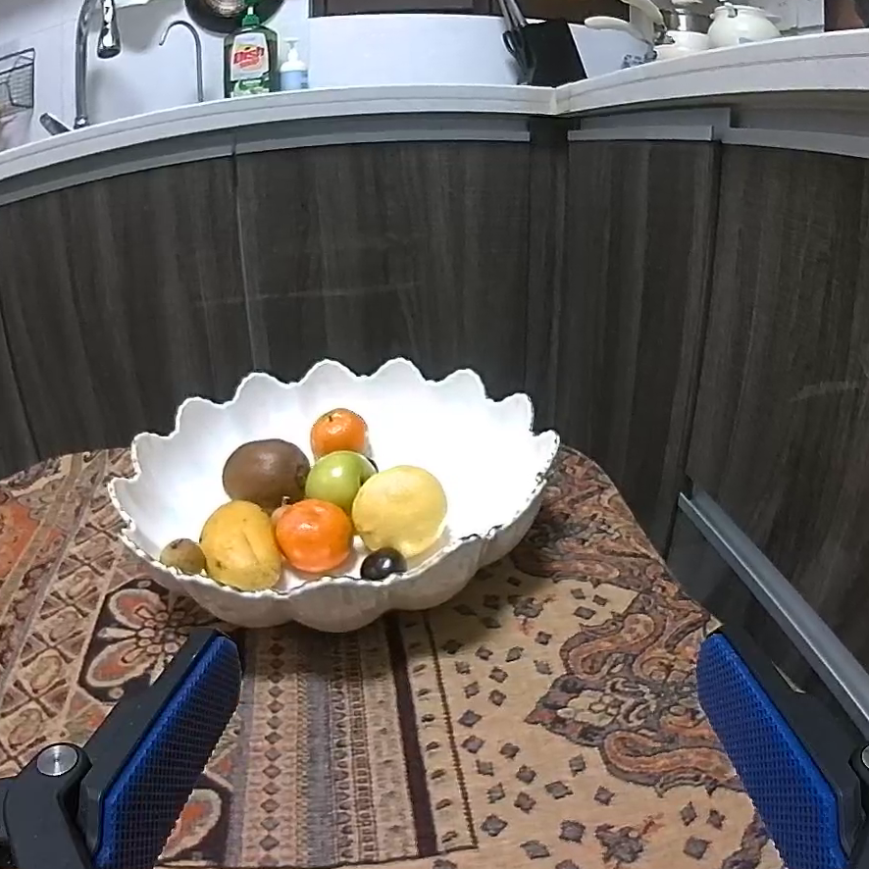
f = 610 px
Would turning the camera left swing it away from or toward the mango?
toward
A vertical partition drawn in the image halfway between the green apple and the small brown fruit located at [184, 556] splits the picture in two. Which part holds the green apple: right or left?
right
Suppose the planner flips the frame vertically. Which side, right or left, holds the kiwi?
left
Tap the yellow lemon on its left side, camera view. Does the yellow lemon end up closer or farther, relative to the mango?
farther
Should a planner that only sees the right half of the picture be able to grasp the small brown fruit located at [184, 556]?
no
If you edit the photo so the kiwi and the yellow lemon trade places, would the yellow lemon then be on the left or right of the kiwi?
left
